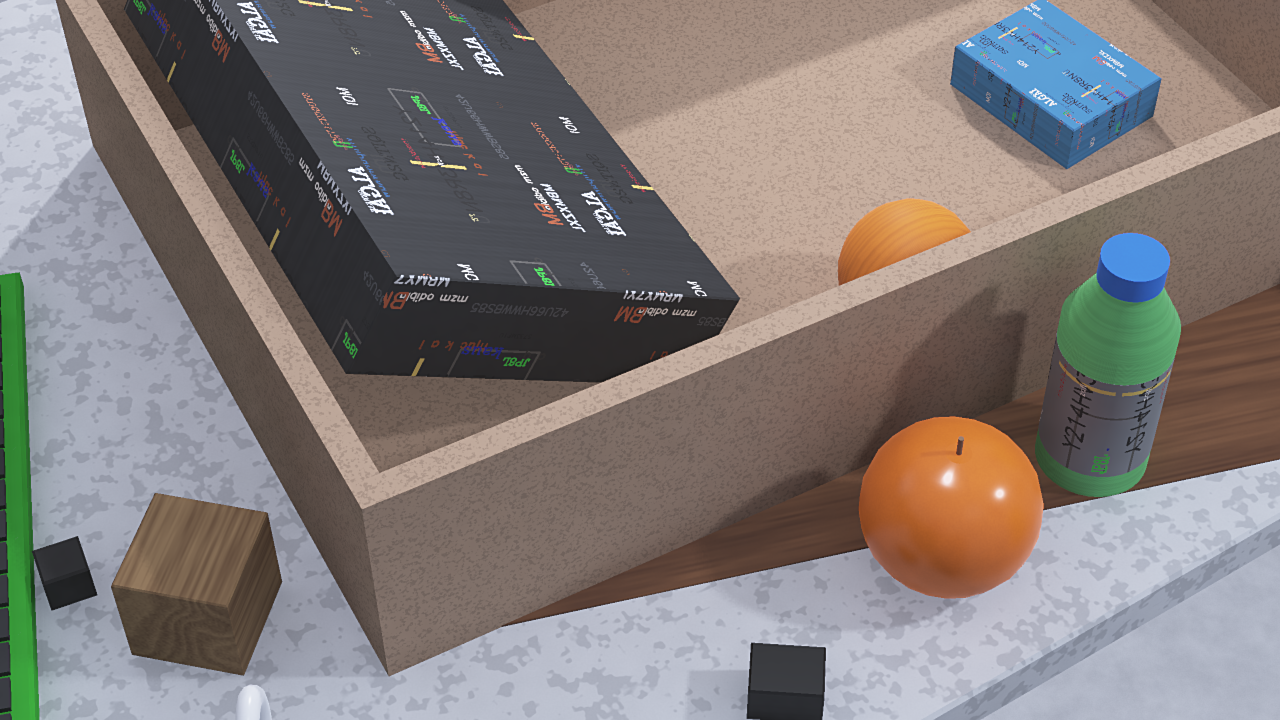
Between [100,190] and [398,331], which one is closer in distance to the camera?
[398,331]

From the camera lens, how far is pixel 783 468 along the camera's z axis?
103.0 centimetres

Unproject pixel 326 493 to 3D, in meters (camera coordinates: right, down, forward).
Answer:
(-0.136, 0.058, 0.957)

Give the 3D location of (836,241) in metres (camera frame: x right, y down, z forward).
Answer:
(0.103, -0.062, 1.164)

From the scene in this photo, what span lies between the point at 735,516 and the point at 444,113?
243mm

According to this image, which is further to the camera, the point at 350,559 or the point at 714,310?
the point at 714,310

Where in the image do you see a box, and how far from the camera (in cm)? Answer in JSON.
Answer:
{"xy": [1055, 82], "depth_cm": 120.4}

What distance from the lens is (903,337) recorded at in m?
1.006

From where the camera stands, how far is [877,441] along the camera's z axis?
3.458ft

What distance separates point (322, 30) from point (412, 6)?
0.274 ft

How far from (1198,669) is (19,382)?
4.391 ft

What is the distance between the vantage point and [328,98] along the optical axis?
103.8 cm

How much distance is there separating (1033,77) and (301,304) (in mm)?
415

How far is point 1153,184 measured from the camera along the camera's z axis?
1.023 meters

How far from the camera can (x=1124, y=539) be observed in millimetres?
1034

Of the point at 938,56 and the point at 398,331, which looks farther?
the point at 938,56

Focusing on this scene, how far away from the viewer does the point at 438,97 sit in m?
1.092

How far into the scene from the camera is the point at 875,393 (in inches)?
40.37
